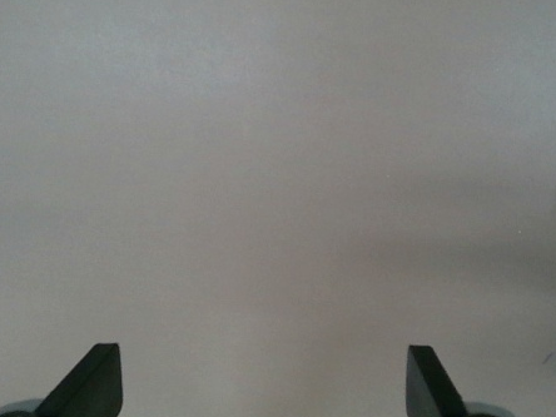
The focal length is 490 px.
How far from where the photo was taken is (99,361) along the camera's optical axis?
14.2 centimetres

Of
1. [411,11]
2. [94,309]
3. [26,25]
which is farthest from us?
[94,309]

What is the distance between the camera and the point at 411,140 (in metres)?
0.59

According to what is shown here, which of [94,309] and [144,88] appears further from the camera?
[94,309]

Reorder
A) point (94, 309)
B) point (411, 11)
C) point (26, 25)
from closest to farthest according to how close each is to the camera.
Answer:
point (411, 11) → point (26, 25) → point (94, 309)

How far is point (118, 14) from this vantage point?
23.21 inches

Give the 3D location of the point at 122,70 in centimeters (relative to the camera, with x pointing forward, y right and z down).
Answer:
(60.3, -19.4, -17.2)

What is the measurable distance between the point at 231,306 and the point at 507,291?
0.36m

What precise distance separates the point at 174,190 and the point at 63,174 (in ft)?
0.49

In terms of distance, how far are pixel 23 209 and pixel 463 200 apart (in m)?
0.57

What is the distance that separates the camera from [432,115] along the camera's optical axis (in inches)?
22.83

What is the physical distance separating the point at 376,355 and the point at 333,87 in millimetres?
355

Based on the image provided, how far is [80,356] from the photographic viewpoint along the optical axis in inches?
27.12

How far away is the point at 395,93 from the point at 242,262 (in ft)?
0.94

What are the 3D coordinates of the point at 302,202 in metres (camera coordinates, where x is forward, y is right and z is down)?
(0.616, 0.031, -0.008)

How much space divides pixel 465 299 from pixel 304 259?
0.21 metres

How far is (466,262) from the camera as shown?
61.4 centimetres

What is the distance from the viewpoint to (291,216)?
62.1cm

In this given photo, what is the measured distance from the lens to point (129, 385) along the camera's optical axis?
692 millimetres

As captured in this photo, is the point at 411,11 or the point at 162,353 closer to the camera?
the point at 411,11

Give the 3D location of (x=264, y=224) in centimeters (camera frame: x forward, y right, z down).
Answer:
(62.6, -1.6, 2.0)

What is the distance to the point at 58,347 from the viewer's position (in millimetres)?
689

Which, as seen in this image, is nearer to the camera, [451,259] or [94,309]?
[451,259]
